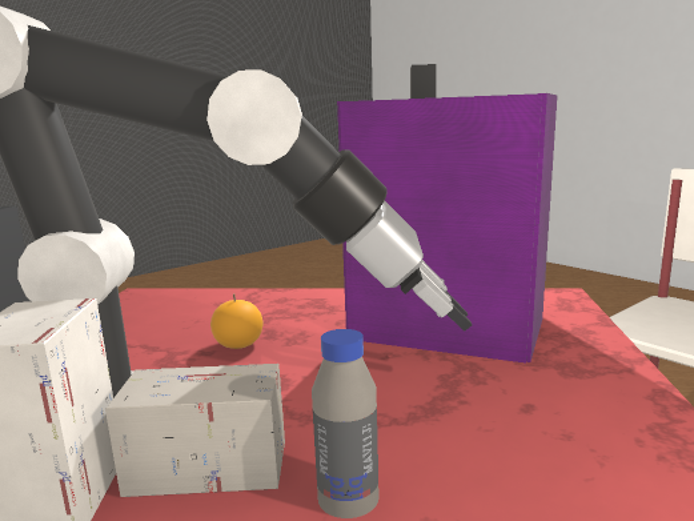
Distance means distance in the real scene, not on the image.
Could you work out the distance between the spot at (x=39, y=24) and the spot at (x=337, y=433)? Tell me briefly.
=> About 41.9 centimetres.
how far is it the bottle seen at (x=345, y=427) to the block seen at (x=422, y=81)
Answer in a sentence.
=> I get 42.3 centimetres.
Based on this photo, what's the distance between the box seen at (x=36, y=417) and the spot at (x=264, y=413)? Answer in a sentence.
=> They're about 15.3 centimetres apart.
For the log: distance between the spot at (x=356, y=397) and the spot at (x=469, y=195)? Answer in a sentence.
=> That's roughly 32.2 centimetres.
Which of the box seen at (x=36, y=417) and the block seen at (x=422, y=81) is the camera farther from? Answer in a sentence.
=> It would be the block.
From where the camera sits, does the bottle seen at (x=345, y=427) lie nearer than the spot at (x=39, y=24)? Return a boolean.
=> True
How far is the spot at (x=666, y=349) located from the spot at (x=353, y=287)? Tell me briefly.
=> approx 101.8 centimetres
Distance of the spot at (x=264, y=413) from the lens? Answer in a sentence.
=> I'd estimate 42.7 centimetres.
